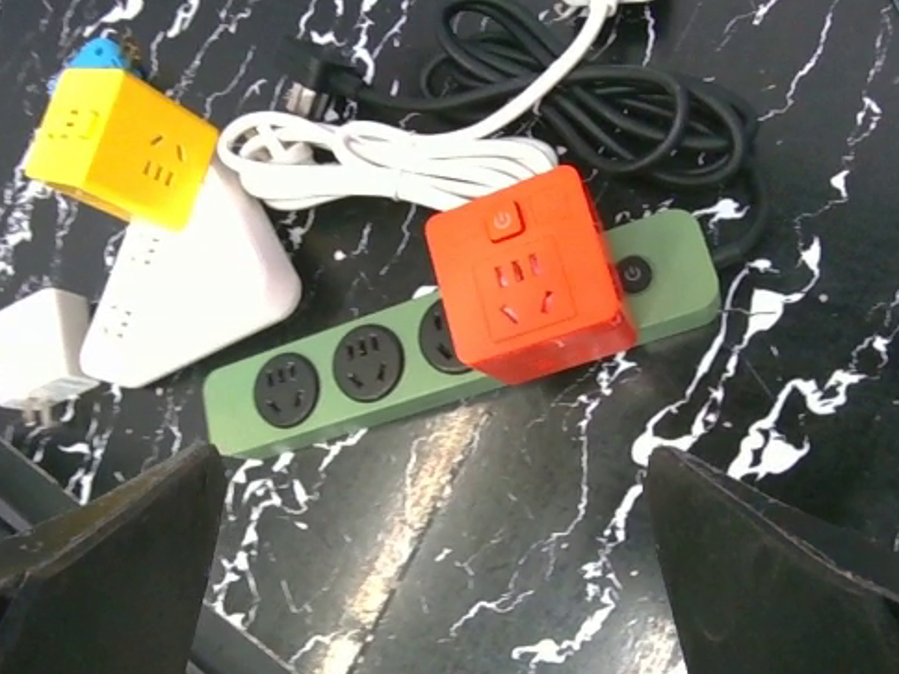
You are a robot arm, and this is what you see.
[request] From the camera's view, which way should the green strip be slid if it is meant to get closer to the red cube socket sideways: right or left?
[reply] right
[request] If image x increased to the left instead, would the x of the green strip minus the x of the red cube socket be positive or negative?
[reply] positive
